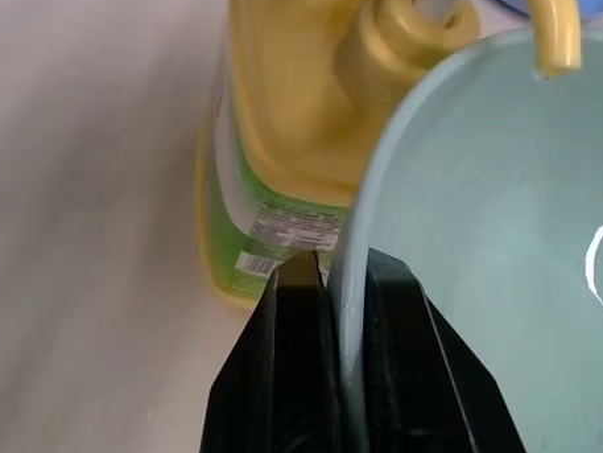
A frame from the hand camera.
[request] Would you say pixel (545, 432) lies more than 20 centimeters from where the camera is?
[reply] Nope
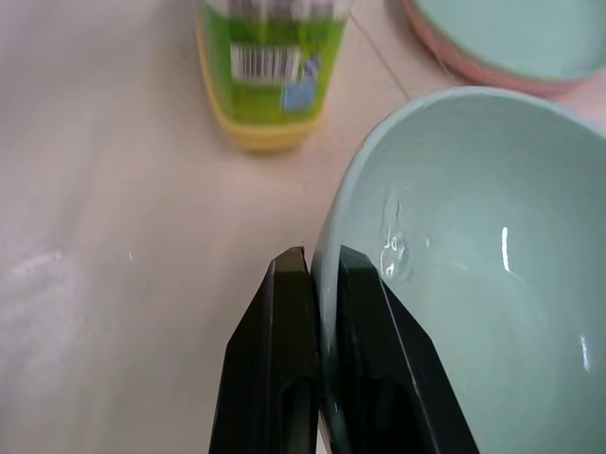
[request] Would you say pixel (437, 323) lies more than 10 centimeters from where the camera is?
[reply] Yep
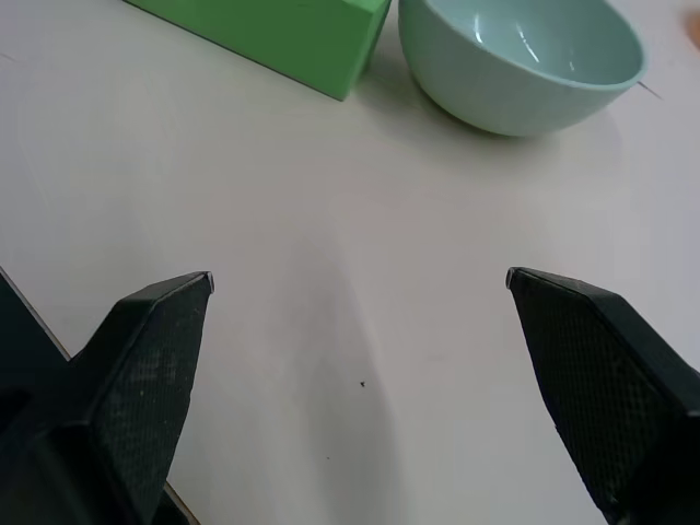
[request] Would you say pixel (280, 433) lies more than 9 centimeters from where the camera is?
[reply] Yep
